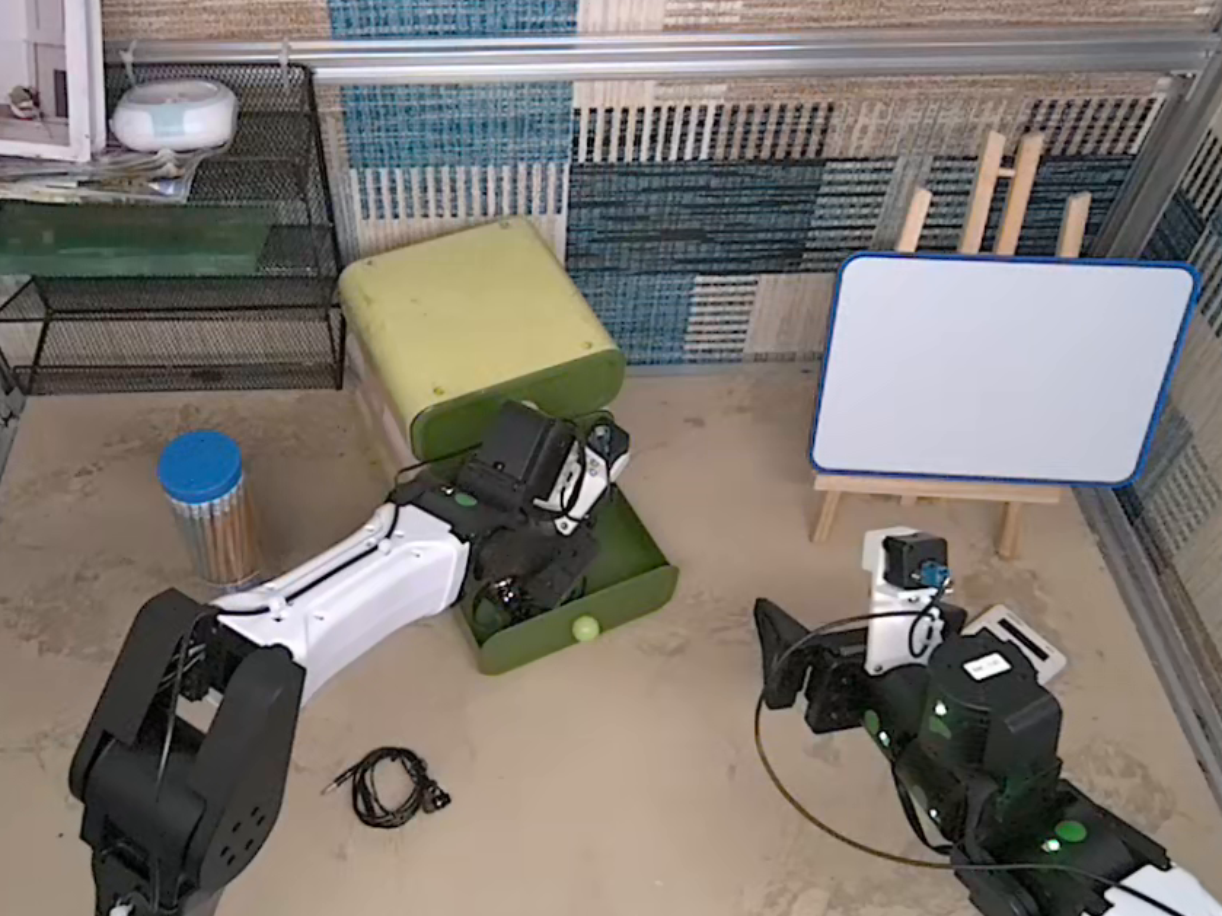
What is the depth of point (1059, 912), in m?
0.574
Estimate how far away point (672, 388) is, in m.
1.264
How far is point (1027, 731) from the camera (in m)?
0.584
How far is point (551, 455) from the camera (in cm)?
78.4
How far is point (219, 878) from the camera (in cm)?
54.8
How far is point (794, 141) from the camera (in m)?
1.063
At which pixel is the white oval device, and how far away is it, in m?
(160, 114), 0.882 m
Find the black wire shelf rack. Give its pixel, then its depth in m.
(207, 289), 1.171 m
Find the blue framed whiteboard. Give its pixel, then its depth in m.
(932, 366), 0.980 m
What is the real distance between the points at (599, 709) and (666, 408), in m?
0.380
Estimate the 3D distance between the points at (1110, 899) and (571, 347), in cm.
56.0
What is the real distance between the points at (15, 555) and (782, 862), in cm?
77.7
